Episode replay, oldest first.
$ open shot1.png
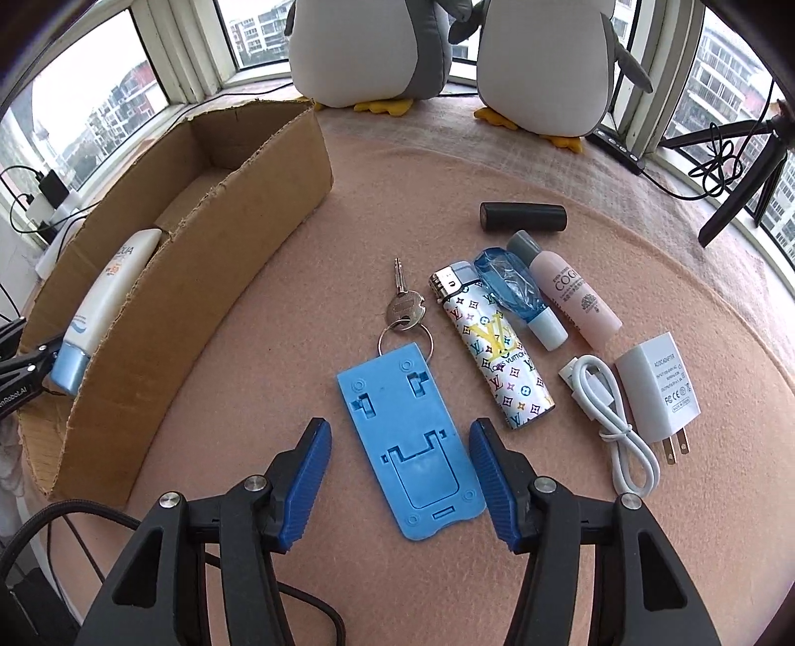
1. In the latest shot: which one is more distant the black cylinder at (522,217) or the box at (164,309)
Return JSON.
{"value": "black cylinder"}
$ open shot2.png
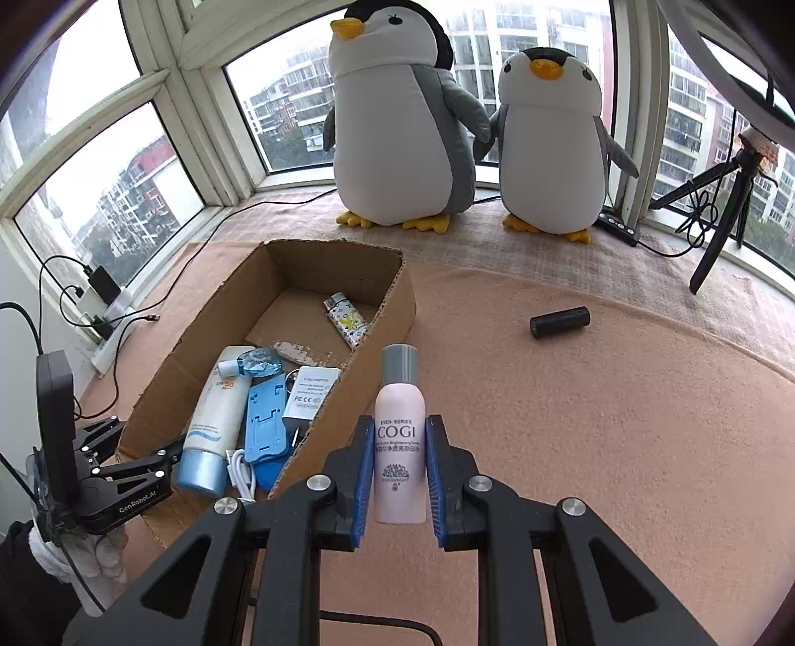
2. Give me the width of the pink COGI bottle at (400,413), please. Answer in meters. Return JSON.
{"value_m": 0.018}
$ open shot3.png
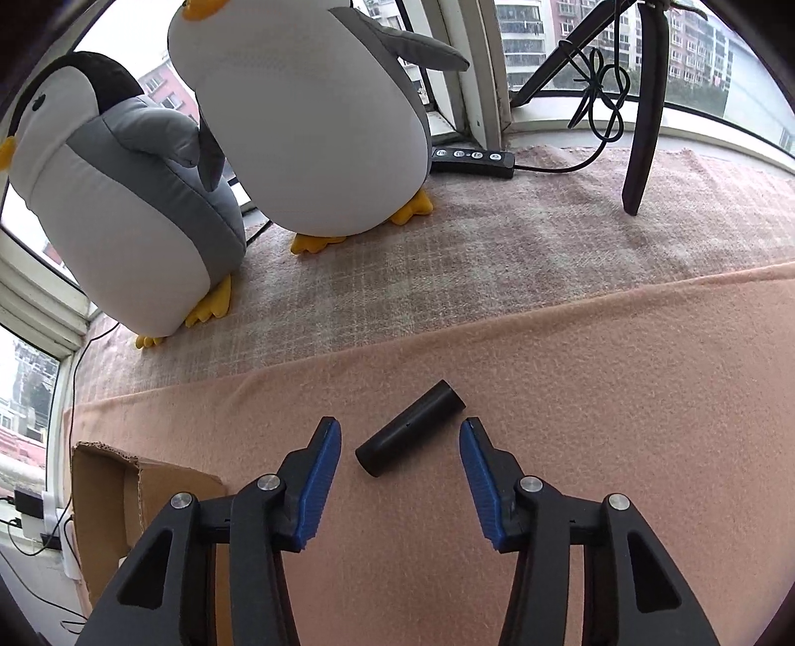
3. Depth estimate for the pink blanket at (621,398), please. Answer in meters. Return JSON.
{"value_m": 0.115}
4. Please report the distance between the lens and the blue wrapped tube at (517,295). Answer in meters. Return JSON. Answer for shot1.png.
{"value_m": 0.124}
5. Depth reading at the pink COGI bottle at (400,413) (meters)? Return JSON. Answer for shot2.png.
{"value_m": 0.109}
